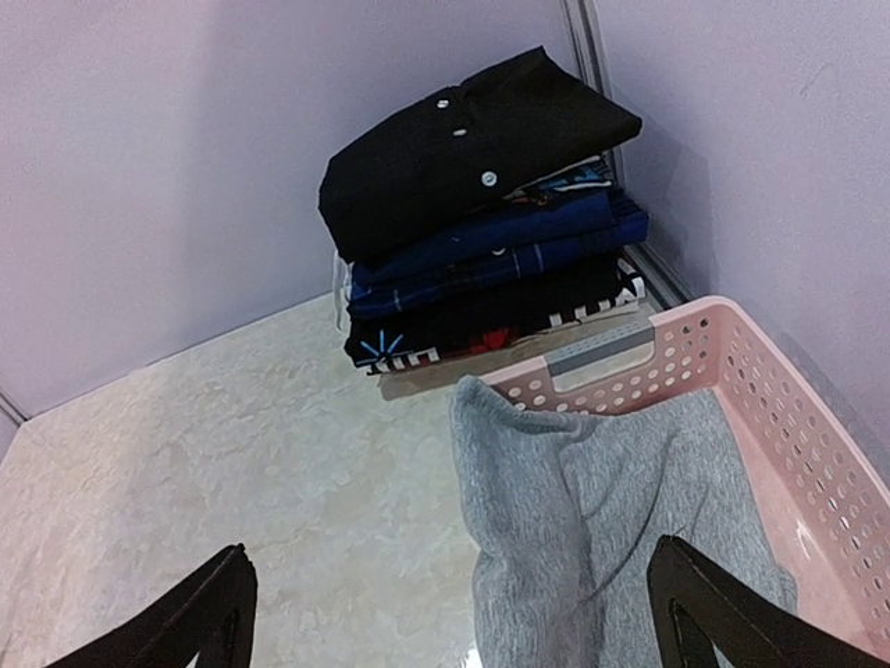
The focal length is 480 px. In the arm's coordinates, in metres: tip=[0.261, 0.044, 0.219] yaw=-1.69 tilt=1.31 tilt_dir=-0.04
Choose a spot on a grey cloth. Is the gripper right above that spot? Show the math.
Grey cloth: pixel (669, 480)
Going straight down, the gripper lands at: (529, 653)
Error right in the picture ≈ 0.093 m
Error up in the picture ≈ 0.113 m
Picture right, in the arm's axes = (cos(yaw), sin(yaw)) = (cos(-1.69), sin(-1.69)) = (-0.119, -0.993)
Picture up, in the arm's axes = (-sin(yaw), cos(yaw)) = (0.993, -0.119)
Move = error right · picture right + error up · picture up = 0.093 · (-0.119, -0.993) + 0.113 · (0.993, -0.119) = (0.101, -0.106) m
Goal = tip + move = (0.261, 0.044) + (0.101, -0.106) = (0.362, -0.062) m
Length of the move = √(0.101² + (-0.106)²) = 0.146 m
Lined up (within 0.02 m)? 0.146 ≥ 0.02, so no
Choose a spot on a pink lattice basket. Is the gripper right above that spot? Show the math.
Pink lattice basket: pixel (823, 500)
Going straight down, the gripper lands at: (529, 653)
Error right in the picture ≈ 0.185 m
Error up in the picture ≈ 0.058 m
Picture right, in the arm's axes = (cos(yaw), sin(yaw)) = (cos(-1.69), sin(-1.69)) = (-0.119, -0.993)
Picture up, in the arm's axes = (-sin(yaw), cos(yaw)) = (0.993, -0.119)
Move = error right · picture right + error up · picture up = 0.185 · (-0.119, -0.993) + 0.058 · (0.993, -0.119) = (0.036, -0.191) m
Goal = tip + move = (0.261, 0.044) + (0.036, -0.191) = (0.297, -0.147) m
Length of the move = √(0.036² + (-0.191)²) = 0.194 m
Lined up (within 0.02 m)? 0.194 ≥ 0.02, so no
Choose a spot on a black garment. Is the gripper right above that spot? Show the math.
Black garment: pixel (455, 152)
Going straight down, the gripper lands at: (529, 653)
Error right in the picture ≈ 0.001 m
Error up in the picture ≈ 0.336 m
Picture right, in the arm's axes = (cos(yaw), sin(yaw)) = (cos(-1.69), sin(-1.69)) = (-0.119, -0.993)
Picture up, in the arm's axes = (-sin(yaw), cos(yaw)) = (0.993, -0.119)
Move = error right · picture right + error up · picture up = 0.001 · (-0.119, -0.993) + 0.336 · (0.993, -0.119) = (0.334, -0.041) m
Goal = tip + move = (0.261, 0.044) + (0.334, -0.041) = (0.595, 0.003) m
Length of the move = √(0.334² + (-0.041)²) = 0.337 m
Lined up (within 0.02 m)? 0.337 ≥ 0.02, so no
